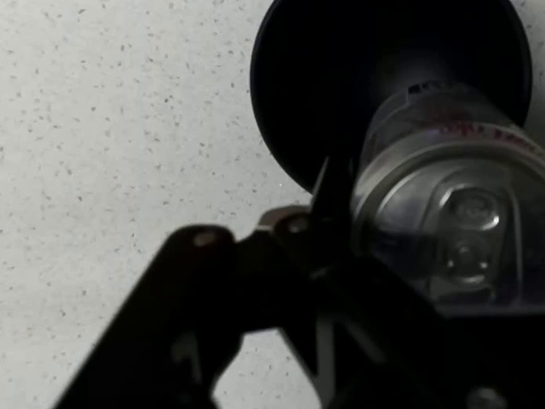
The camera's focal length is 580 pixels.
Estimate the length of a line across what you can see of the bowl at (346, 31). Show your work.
Real size ≈ 12.0 cm
Edge pixels: (250, 91), (515, 10)
Apparent size = √((515 - 250)² + (91 - 10)²) = 277 px
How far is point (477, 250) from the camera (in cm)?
14.2
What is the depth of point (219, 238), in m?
0.115
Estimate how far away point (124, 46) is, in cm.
31.5
